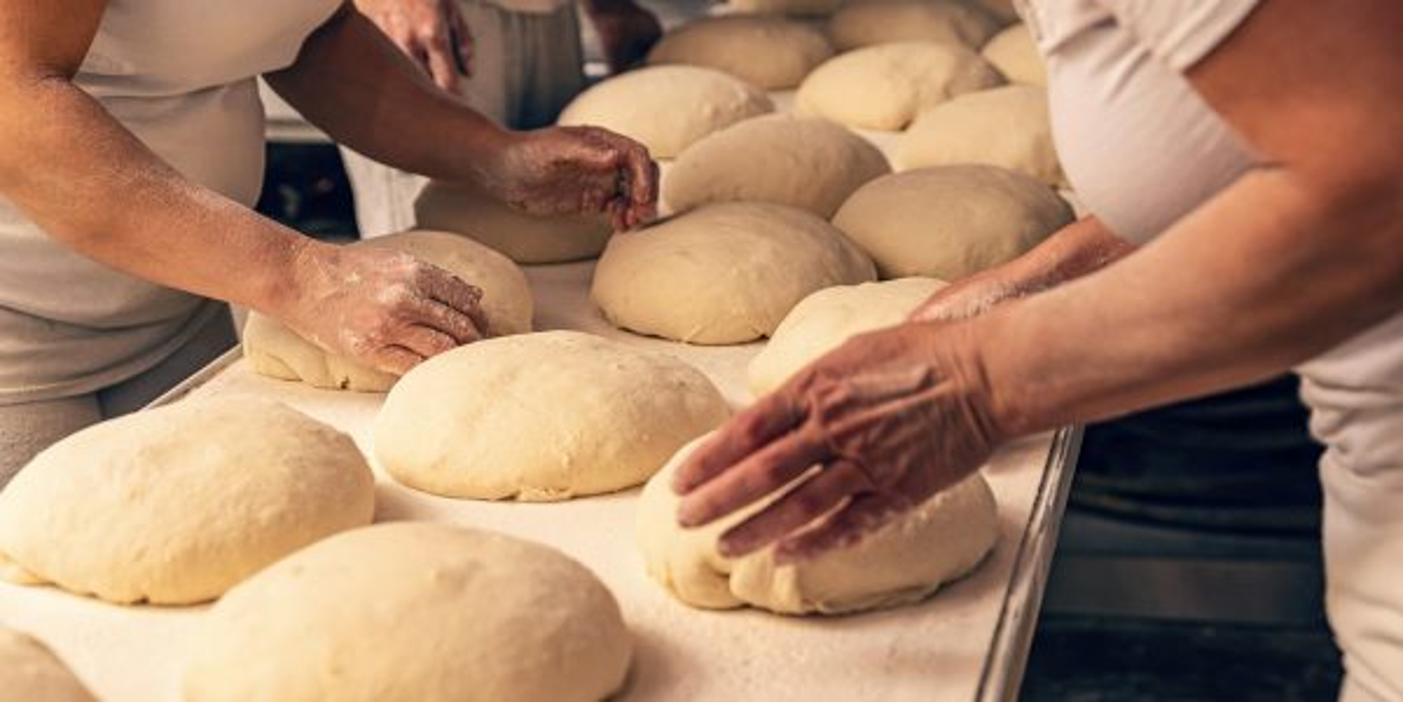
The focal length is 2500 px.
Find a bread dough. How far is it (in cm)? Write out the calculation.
Pixel: (831, 574)
Edges: (644, 560), (994, 541)
Size in pixels = √((994 − 644)² + (560 − 541)²) = 351 px
True size ≈ 21.0 cm
Depth = focal length × true size ÷ size in pixels = 2500 × 21.0 ÷ 351 = 149.6 cm
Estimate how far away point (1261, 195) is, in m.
1.24
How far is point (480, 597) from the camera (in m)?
1.40
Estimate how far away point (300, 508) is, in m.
1.54
